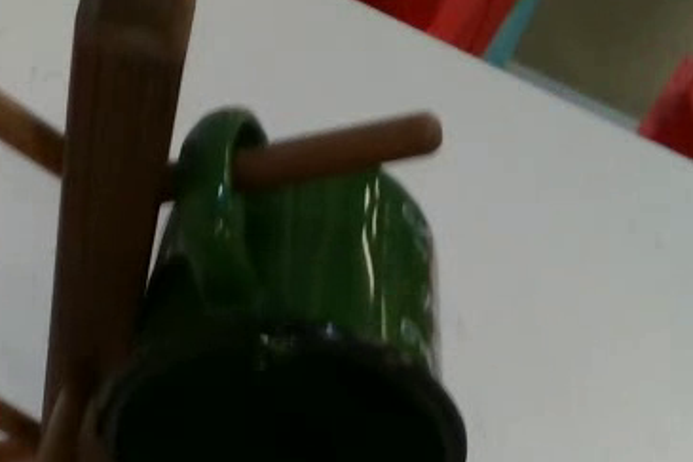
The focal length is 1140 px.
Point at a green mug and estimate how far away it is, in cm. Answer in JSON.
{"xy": [280, 419], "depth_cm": 31.5}
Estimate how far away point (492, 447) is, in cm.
57.3
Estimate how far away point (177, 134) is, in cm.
66.0
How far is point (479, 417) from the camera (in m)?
0.58
